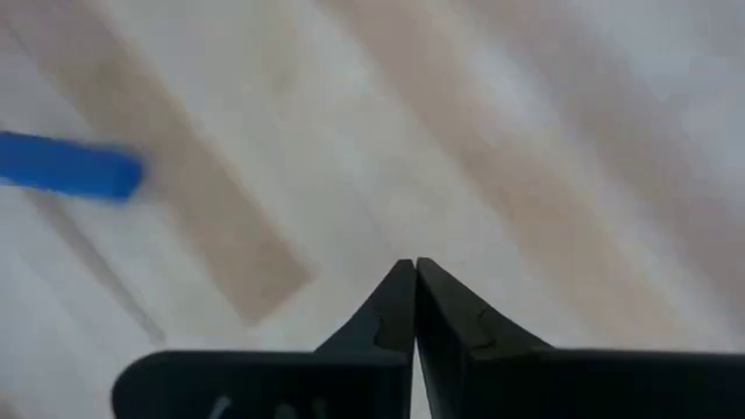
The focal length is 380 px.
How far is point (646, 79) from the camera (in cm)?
15.4
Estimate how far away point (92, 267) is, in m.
0.214
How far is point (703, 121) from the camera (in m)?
0.152
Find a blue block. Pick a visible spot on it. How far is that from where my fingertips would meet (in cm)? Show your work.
Where the fingertips would meet: at (415, 276), depth ≈ 10.9 cm
Blue block: at (71, 168), depth ≈ 18.2 cm
Forward = object depth − fingertip depth = 18.2 − 10.9 = 7.3 cm
Right of the fingertips ≈ -15.9 cm
Down from the fingertips ≈ -4.0 cm
Total distance = √(forward² + right² + down²) = √(7.3² + (-15.9)² + (-4.0)²) = 17.9 cm
